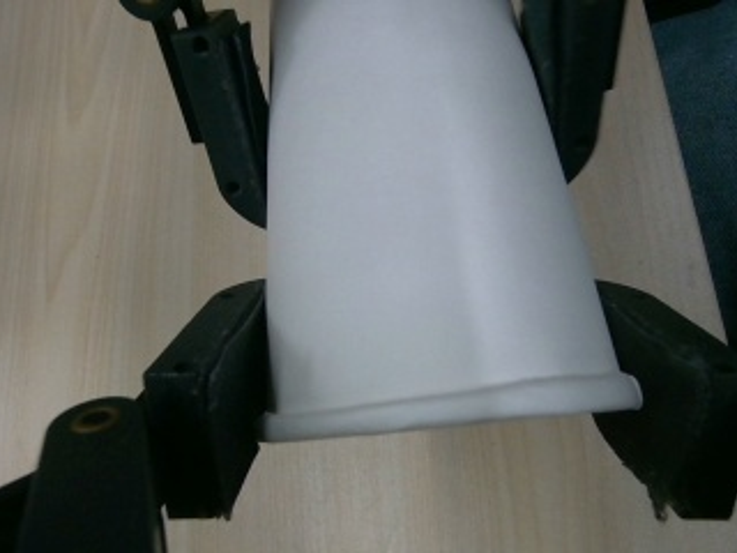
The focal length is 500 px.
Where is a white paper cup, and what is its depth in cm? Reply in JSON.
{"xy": [438, 328], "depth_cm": 6.5}
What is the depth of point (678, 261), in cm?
16.6
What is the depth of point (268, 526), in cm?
17.4
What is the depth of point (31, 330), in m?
0.213
